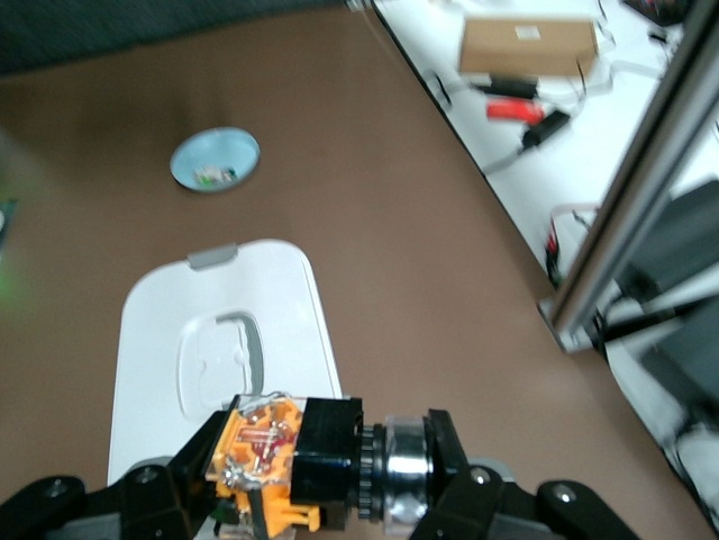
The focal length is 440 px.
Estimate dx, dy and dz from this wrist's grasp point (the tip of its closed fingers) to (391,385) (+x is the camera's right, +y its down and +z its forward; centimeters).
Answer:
(5.1, 9.7, 44.0)

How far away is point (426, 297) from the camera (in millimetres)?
683

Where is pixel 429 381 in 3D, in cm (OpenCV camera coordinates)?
(9.3, 15.2, 60.1)

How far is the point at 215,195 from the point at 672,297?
2.663ft

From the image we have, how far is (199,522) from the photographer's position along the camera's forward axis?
0.12 metres

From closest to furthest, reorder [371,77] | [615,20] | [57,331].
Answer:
[57,331] < [371,77] < [615,20]

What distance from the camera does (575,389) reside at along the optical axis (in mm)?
577

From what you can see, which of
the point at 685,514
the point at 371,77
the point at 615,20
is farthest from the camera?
the point at 615,20

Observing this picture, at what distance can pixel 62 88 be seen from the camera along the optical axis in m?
1.19

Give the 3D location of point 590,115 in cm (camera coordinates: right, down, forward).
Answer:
(48.9, -33.7, 92.6)

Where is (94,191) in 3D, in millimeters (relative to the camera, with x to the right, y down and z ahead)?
(-565, -170, 910)

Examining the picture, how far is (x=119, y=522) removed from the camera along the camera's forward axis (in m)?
0.10

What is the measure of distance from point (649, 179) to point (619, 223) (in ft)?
0.20

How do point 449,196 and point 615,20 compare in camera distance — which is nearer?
point 449,196

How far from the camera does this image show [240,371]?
465mm

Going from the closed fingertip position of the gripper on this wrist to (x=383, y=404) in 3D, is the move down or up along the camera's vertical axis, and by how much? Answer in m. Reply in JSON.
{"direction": "down", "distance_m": 0.119}

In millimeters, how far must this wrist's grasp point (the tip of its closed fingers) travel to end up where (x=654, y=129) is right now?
364

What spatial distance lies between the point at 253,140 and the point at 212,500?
2.957ft

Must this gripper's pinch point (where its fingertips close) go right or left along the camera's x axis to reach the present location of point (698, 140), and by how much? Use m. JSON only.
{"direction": "right", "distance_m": 0.280}

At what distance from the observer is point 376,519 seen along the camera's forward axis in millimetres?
122

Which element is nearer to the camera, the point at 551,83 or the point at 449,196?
the point at 449,196

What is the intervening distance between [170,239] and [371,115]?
0.51 metres

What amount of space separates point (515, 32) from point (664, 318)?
0.78m

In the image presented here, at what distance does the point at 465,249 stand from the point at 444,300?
0.11 meters

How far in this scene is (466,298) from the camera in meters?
0.68

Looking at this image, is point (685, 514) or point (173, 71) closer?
point (685, 514)

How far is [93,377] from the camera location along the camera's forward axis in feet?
2.13
